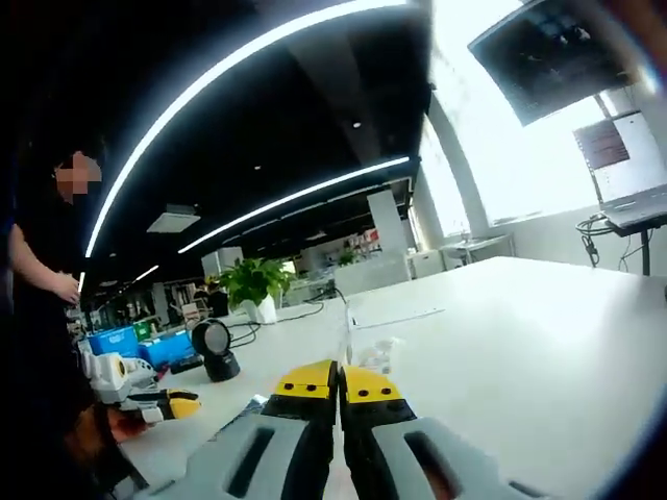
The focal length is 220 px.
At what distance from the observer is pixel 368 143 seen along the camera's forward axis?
3205 millimetres

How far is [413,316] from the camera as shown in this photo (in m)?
0.545

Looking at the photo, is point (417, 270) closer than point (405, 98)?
No

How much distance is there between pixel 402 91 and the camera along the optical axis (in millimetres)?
2093

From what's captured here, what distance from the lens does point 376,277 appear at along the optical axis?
1237 mm

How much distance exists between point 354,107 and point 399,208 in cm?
325.8

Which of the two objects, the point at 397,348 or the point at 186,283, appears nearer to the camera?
the point at 397,348

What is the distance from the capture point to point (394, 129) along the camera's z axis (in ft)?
9.653

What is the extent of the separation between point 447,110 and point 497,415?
260.1cm

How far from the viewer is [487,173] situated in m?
1.582

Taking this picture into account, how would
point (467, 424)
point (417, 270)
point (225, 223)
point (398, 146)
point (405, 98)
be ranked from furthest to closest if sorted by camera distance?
point (225, 223) > point (398, 146) > point (417, 270) > point (405, 98) > point (467, 424)

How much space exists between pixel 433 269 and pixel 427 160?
1.926 m

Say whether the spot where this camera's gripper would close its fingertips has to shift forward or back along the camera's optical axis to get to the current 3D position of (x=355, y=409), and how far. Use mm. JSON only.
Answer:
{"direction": "back", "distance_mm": 61}

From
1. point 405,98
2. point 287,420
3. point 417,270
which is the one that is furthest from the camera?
point 417,270

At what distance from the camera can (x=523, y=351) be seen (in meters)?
0.206

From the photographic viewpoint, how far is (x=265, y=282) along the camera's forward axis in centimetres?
91.9

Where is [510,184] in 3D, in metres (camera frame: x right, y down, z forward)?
(1.239, -0.550, 1.271)

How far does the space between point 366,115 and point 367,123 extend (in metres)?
0.193

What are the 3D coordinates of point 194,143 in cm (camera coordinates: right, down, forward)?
(-183.9, -138.6, 194.1)

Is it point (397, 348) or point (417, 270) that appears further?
point (417, 270)

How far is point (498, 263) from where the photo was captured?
80.4 cm

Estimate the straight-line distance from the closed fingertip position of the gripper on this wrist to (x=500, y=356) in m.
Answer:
0.232

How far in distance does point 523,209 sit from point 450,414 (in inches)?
64.20

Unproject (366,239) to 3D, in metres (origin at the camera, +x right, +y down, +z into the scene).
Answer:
(0.477, -0.439, 5.248)

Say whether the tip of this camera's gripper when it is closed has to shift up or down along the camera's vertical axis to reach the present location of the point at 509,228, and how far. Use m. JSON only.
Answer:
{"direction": "up", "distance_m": 0.291}

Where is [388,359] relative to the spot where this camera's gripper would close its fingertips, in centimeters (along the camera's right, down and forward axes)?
(6.0, 11.8, 21.5)

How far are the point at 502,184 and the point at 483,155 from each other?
0.354 meters
